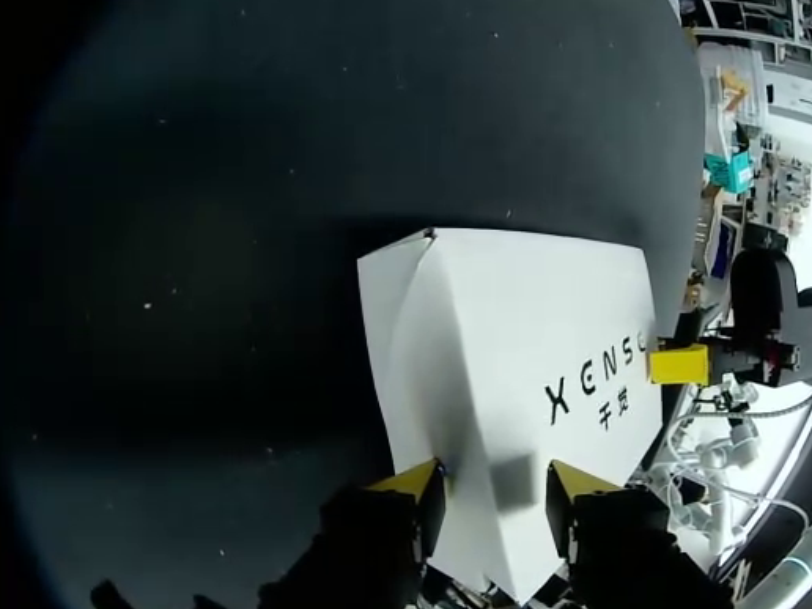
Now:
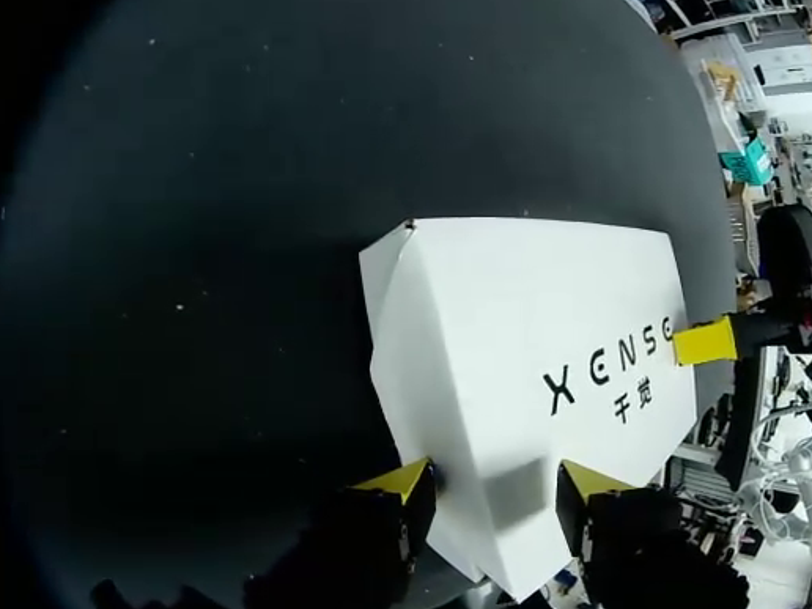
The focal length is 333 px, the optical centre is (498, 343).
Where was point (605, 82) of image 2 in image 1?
[625, 82]
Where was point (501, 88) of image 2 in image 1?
[526, 77]
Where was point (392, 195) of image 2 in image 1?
[392, 190]
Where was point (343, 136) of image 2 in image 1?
[350, 112]
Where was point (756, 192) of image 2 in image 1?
[728, 197]
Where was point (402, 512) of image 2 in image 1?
on the gripper
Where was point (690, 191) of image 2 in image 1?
[670, 198]
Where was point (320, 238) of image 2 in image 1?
[310, 234]
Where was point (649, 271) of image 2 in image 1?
[619, 294]
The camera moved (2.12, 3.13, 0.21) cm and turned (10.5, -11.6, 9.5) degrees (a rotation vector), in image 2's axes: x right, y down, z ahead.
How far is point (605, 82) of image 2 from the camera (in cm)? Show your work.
Same point in image 1: (625, 82)
Lens distortion: too large to triangulate
Estimated depth ≈ 22.4 cm
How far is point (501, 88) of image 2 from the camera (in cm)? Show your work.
Same point in image 1: (526, 77)
Lens distortion: too large to triangulate
Estimated depth ≈ 15.5 cm
